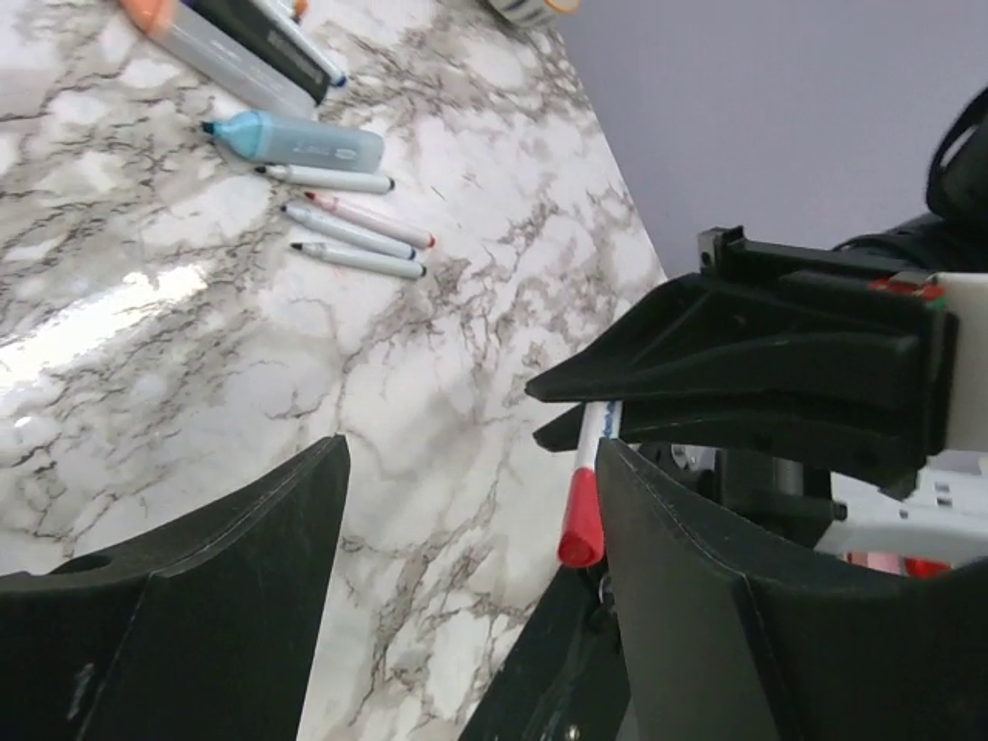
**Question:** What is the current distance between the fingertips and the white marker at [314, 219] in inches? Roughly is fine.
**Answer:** 8 inches.

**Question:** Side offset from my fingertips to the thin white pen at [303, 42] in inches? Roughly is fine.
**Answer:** I'd say 4 inches left.

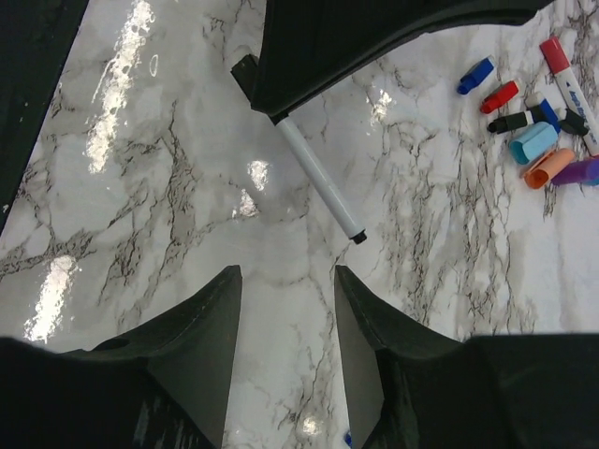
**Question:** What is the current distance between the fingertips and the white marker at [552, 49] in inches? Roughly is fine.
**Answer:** 13 inches.

